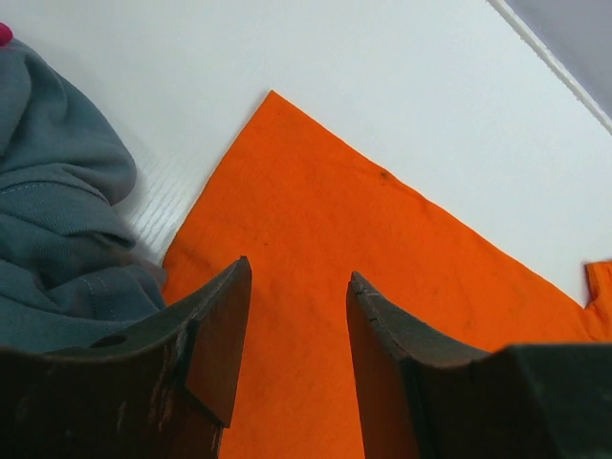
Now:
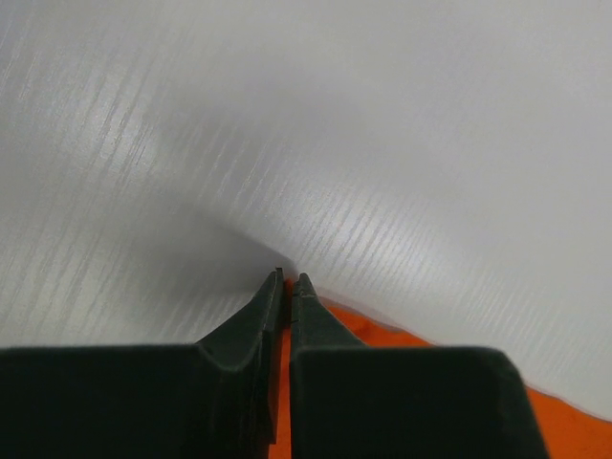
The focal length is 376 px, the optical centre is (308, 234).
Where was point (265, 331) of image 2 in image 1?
on the gripper
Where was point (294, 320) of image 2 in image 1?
on the gripper
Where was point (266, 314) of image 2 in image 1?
on the gripper
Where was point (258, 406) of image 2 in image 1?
on the gripper
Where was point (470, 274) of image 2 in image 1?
[462, 150]
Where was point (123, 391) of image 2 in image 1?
on the gripper
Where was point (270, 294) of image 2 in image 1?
on the gripper
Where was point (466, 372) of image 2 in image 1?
on the gripper
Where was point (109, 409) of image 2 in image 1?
on the gripper
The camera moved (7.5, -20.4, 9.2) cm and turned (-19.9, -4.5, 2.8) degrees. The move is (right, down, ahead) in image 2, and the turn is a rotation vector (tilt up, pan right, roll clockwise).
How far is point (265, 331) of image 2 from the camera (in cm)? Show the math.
Same point in image 1: it moves with the camera, so can't triangulate
Estimated depth ≈ 8.7 cm
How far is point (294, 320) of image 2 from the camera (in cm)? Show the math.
Same point in image 1: it moves with the camera, so can't triangulate
Estimated depth ≈ 9.5 cm
